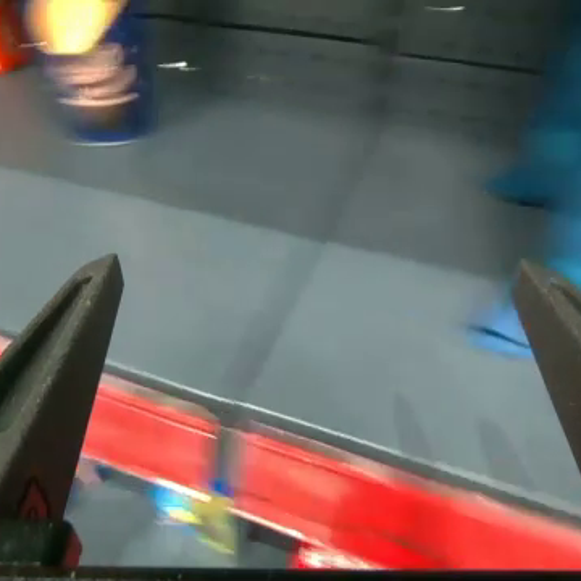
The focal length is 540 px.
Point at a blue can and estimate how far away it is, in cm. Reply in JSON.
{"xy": [86, 31], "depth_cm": 35.2}
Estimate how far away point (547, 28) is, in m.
0.37
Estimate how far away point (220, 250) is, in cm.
32.4
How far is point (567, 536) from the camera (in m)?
0.21
